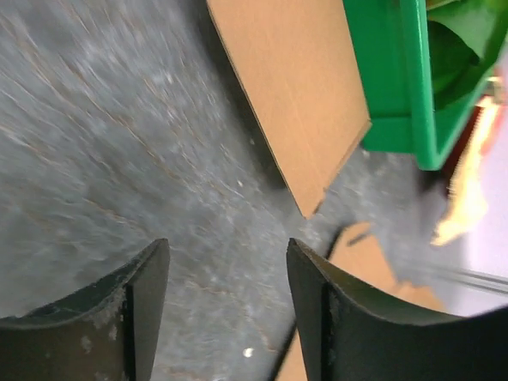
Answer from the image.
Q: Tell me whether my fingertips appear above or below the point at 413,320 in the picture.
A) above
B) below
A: A
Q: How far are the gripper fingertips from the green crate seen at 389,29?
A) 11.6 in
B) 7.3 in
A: B
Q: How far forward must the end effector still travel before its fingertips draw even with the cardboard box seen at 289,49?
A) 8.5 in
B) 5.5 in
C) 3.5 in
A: C
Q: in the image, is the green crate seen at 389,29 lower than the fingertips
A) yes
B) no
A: B
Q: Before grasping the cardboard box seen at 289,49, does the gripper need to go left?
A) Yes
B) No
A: B
